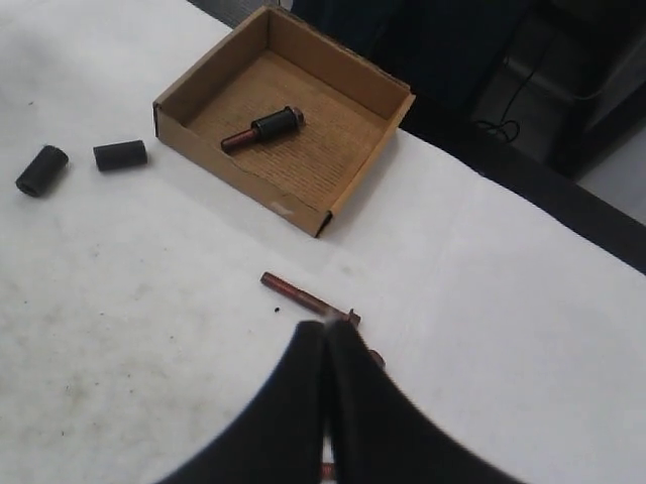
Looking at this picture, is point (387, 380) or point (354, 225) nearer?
point (387, 380)

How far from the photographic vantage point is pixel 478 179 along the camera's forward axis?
449 millimetres

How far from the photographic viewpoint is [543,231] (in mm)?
437

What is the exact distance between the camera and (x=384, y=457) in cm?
6.5

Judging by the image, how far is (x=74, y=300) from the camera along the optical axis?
310 mm

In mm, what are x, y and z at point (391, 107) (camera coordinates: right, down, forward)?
(61, -99, 442)

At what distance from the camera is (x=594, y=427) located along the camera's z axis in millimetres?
356

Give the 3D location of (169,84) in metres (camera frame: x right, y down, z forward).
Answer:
(-0.129, -0.112, 0.415)

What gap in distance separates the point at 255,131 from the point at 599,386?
1.073 feet

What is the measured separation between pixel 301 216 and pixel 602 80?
67.24 inches

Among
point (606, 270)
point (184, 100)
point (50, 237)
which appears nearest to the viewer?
point (50, 237)

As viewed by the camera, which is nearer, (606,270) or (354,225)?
(354,225)

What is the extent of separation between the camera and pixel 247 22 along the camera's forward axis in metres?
0.416

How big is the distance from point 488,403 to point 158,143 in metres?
0.306

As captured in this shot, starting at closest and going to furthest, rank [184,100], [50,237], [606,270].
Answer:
[50,237] < [184,100] < [606,270]

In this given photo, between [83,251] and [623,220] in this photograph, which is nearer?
[83,251]

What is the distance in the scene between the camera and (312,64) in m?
0.451

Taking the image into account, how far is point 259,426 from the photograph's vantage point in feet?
0.244

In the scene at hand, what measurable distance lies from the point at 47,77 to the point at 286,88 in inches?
7.45

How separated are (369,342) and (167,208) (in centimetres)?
17.3

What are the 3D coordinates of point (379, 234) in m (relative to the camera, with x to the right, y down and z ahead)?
(0.044, 0.013, 0.393)

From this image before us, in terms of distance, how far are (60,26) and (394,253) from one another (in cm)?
33.4

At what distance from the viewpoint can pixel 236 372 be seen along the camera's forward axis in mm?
313
